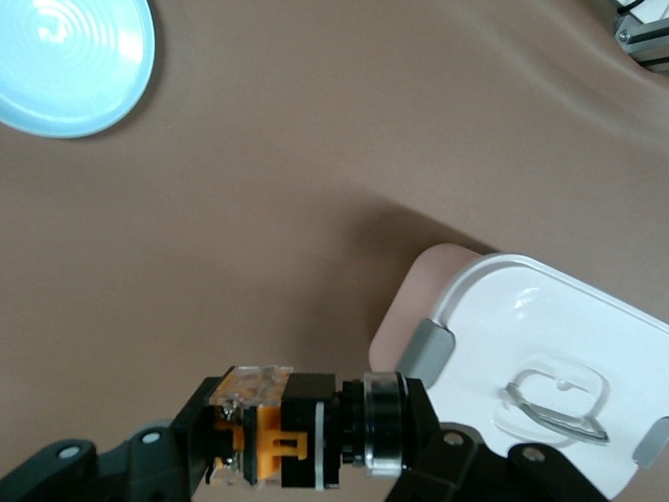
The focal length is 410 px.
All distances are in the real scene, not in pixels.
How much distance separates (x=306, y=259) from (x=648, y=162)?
0.46m

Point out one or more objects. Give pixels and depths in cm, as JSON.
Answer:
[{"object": "blue plate", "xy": [65, 62], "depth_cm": 36.9}, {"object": "orange switch", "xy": [269, 448], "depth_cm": 12.4}, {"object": "white lidded box", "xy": [544, 357], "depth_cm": 38.6}]

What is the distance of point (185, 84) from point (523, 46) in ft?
1.21

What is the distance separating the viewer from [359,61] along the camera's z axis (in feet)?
1.39

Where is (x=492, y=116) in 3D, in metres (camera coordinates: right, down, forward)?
(0.180, -0.161, 0.467)

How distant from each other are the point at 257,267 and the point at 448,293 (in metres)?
0.22

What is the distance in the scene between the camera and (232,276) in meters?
0.46

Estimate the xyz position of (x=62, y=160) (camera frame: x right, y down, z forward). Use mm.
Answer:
(-273, -94, 398)

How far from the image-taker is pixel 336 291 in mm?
493

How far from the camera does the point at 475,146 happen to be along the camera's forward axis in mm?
473

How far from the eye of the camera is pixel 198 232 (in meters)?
0.44

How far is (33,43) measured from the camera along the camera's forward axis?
36.1cm

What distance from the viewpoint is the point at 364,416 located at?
5.11 inches

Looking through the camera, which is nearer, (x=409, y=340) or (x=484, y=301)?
(x=484, y=301)

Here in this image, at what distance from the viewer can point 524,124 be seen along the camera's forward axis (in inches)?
18.76

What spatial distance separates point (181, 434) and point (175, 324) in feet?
1.24

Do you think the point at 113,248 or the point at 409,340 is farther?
the point at 113,248

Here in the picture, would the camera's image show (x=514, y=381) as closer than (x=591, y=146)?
Yes
